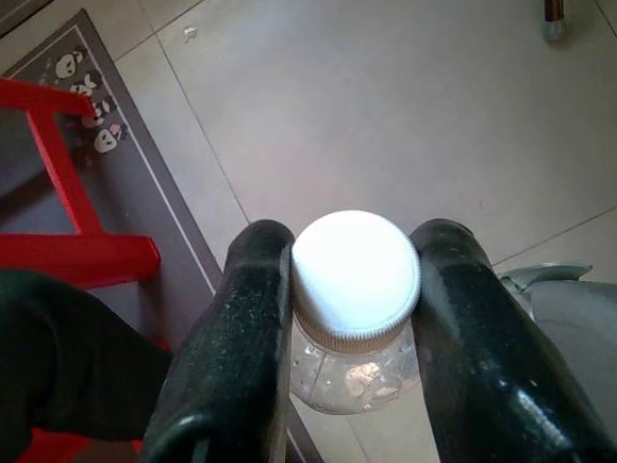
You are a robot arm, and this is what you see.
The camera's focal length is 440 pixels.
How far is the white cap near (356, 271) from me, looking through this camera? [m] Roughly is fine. ~0.08 m
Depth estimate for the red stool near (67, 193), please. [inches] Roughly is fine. ~26 in
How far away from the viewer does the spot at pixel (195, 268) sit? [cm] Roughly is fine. ~76 cm
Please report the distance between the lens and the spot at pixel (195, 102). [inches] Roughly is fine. ~28 in
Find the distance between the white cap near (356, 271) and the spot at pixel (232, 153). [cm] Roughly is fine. ~66 cm
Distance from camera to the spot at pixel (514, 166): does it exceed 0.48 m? yes
